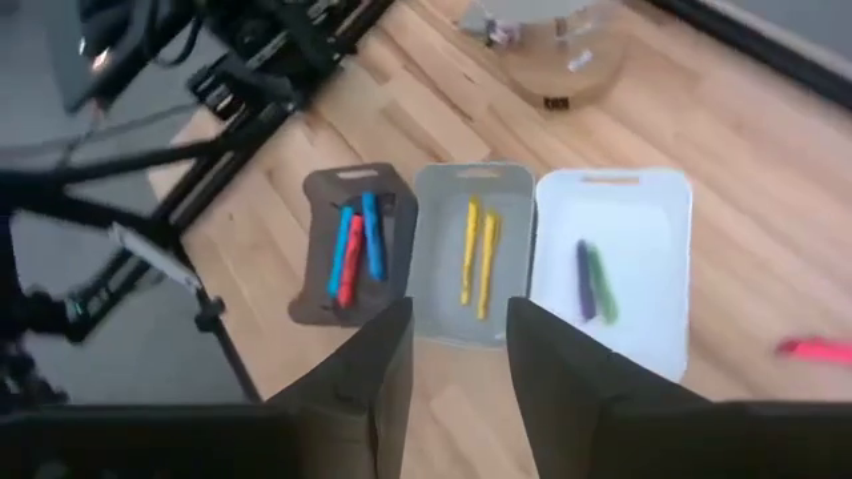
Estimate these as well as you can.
Prompt: Along the approach direction, how far must the gripper still advance to reach the green marker at <605, 292>?
Response: Approx. 31.8 centimetres

Prompt: What direction, left or right, puts the gripper in line with the green marker at <605, 292>?
Response: Right

